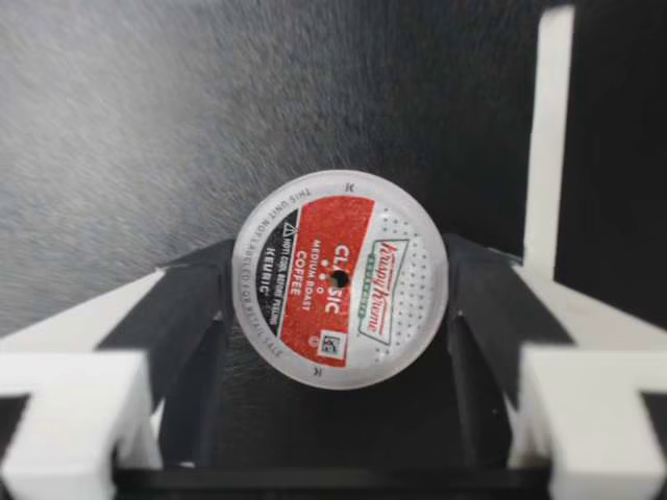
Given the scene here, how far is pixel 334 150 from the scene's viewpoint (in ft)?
0.62

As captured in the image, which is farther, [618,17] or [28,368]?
[618,17]

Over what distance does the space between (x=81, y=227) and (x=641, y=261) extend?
0.16 m

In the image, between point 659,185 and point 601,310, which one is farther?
point 659,185

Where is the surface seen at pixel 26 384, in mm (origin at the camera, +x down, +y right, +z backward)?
(13, -30, -66)

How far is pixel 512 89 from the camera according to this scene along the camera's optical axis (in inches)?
7.32

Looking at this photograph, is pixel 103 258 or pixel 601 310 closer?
pixel 601 310

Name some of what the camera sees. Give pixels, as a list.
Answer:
- coffee capsule [340, 279]

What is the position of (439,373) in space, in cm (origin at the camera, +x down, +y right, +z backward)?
(3.3, 3.2, -19.5)

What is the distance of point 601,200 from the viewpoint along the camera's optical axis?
0.616ft

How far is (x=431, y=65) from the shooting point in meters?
0.19

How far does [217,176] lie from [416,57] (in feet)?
0.22

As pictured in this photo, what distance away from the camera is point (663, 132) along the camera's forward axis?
0.607 ft

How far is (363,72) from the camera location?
0.19 m

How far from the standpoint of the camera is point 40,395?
0.07 metres

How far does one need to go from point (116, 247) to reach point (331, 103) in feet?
0.25

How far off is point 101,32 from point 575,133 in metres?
0.14

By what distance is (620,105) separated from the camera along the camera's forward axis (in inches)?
7.28
